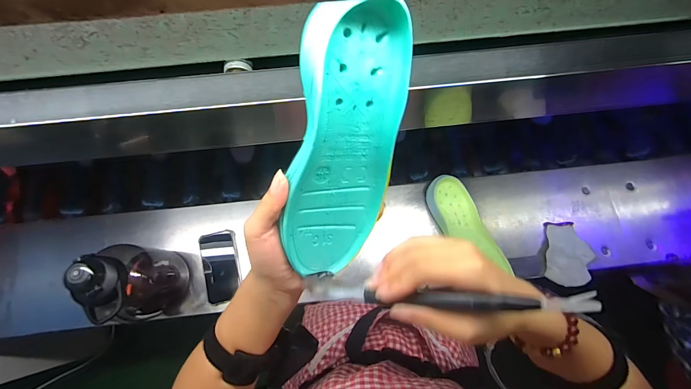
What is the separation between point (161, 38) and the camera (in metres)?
0.35

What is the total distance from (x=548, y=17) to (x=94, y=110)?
0.51 m

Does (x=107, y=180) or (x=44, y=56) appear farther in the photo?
(x=107, y=180)

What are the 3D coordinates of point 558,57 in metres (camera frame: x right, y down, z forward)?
(0.233, -0.150, 0.346)

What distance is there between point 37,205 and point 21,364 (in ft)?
1.64

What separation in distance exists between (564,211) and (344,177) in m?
0.71

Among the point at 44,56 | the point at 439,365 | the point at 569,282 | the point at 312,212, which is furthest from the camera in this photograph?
the point at 569,282

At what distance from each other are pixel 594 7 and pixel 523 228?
1.568 ft

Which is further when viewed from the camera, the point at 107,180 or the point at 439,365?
the point at 107,180

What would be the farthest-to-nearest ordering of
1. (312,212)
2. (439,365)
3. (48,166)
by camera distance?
(48,166), (439,365), (312,212)

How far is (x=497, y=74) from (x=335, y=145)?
0.691 ft

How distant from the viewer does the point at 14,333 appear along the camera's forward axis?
704mm

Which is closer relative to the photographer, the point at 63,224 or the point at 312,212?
the point at 312,212

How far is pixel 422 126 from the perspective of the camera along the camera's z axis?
0.80 m

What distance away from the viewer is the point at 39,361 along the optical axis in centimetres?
95.7

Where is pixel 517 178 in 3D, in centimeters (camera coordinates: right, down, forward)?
(40.5, -3.7, 74.6)

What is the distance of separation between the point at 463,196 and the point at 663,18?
16.20 inches

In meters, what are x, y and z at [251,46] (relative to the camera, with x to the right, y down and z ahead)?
(-0.105, -0.165, 0.355)

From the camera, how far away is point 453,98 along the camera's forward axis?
0.78m

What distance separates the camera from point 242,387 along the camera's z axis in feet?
1.01

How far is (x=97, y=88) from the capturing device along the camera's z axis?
340mm

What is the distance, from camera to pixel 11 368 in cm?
88.2

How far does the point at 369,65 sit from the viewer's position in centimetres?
22.3
